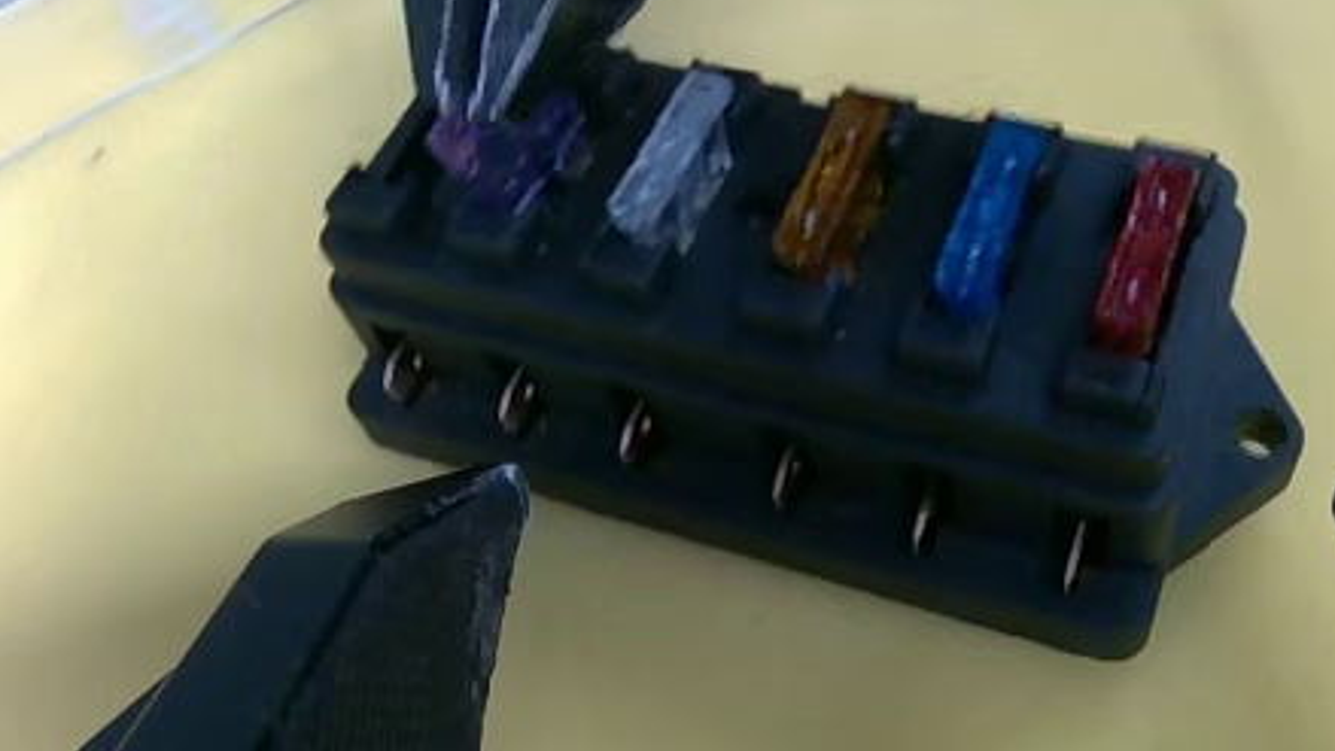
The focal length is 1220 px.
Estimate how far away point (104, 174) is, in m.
0.179
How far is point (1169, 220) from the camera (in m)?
0.119
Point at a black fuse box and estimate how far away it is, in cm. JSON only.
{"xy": [1014, 475], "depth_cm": 11.7}
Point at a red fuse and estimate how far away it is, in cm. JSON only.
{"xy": [1141, 263], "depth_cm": 11.7}
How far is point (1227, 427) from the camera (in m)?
0.135
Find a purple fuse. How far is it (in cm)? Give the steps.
Location: (500, 162)
Opposite edges: (448, 174), (582, 144)
Size in the image = √((582 - 448)² + (174 - 144)²) = 137 px
Real size ≈ 1.4 cm
Depth = focal length · real size / size in the image = 1220 · 1.4 / 137 = 12.5 cm
